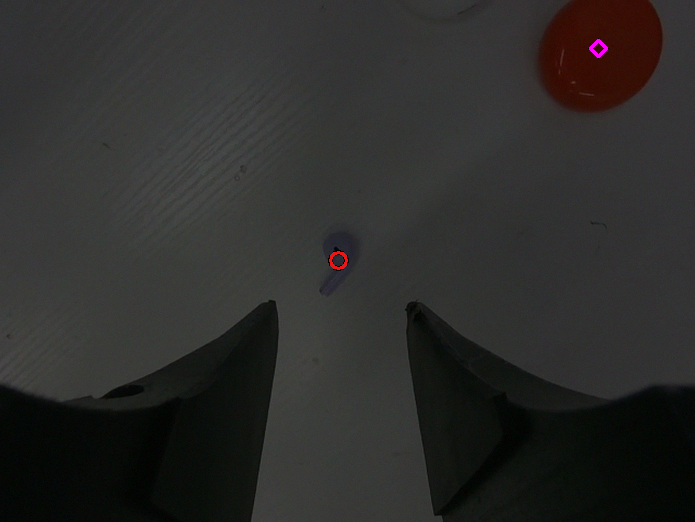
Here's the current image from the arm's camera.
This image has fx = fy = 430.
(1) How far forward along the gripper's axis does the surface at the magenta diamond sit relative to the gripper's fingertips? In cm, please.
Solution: 10
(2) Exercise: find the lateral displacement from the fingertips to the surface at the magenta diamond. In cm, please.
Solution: 11 to the right
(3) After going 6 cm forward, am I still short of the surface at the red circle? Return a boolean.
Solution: False
